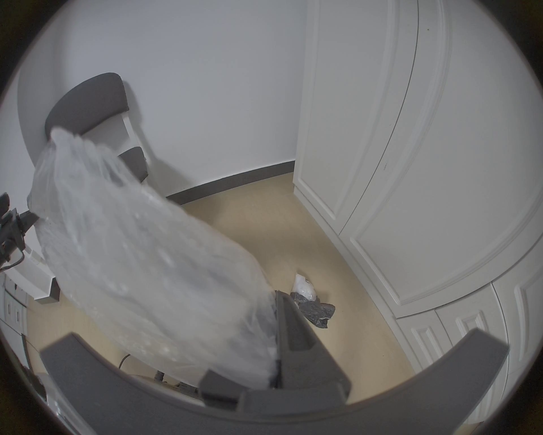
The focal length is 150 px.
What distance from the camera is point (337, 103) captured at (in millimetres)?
347

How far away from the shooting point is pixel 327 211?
1.953 feet

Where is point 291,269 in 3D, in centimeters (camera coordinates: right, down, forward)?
(8.4, 21.2, 58.0)

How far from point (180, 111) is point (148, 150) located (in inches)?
9.50

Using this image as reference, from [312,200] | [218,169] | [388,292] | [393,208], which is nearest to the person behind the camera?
[393,208]

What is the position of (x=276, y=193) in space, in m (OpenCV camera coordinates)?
(0.032, -0.152, 0.884)

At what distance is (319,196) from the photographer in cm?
61.3

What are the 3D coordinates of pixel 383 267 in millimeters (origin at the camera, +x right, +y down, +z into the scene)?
(371, 161, 394)

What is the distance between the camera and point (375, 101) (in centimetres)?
24.5

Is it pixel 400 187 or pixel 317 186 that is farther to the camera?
pixel 317 186

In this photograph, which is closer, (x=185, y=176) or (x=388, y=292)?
(x=388, y=292)

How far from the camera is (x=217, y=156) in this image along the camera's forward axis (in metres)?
0.73

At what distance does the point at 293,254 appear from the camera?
0.62 metres

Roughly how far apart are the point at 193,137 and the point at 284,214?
0.60 metres

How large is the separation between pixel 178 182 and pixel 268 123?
59.6 centimetres

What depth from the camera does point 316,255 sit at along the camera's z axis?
0.62 meters

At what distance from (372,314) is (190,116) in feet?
3.73

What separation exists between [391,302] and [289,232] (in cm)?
51.4

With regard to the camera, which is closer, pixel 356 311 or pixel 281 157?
pixel 356 311

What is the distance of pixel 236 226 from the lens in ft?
2.35

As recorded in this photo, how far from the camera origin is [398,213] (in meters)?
0.30

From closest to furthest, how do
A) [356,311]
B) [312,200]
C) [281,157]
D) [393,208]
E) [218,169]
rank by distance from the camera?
[393,208], [356,311], [312,200], [218,169], [281,157]

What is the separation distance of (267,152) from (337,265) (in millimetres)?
732
